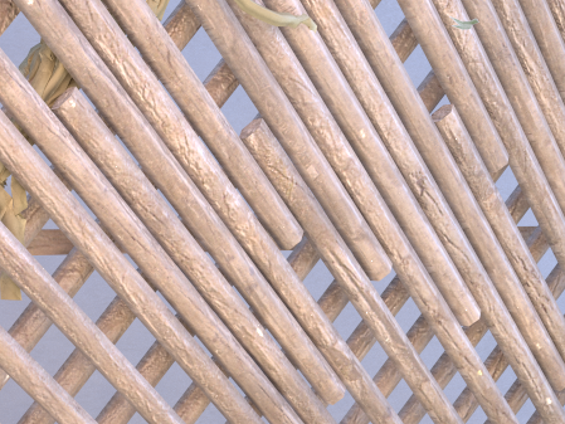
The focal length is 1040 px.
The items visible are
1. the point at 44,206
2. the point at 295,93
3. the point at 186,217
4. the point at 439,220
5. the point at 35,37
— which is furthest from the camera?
the point at 35,37

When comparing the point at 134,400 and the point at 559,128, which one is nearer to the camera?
the point at 134,400

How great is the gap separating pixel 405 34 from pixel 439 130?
126mm

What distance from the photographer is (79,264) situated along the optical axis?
1270 millimetres

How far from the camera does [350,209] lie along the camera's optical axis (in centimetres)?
143

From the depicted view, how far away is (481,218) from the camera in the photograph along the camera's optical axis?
1.58 m

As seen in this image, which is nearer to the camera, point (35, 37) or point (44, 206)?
point (44, 206)

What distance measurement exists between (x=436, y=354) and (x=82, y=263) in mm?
2161

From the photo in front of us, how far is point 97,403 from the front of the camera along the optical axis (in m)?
2.72

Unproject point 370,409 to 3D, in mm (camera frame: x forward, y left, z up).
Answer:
(1475, -127, -258)

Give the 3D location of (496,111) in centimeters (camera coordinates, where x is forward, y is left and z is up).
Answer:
(159, -28, 12)

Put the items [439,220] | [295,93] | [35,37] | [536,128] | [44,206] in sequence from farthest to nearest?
[35,37]
[536,128]
[439,220]
[295,93]
[44,206]

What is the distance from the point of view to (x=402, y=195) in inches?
58.5

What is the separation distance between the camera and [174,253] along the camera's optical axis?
1.29 m

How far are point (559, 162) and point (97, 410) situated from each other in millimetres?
1465

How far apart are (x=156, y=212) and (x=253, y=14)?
23 cm

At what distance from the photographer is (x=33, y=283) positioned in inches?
46.1

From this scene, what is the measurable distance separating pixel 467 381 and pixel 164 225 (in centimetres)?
58

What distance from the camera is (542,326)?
1675mm

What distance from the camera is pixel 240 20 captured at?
4.42ft

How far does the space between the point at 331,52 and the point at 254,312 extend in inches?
12.2

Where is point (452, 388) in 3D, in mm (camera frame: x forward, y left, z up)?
(3320, -532, -516)
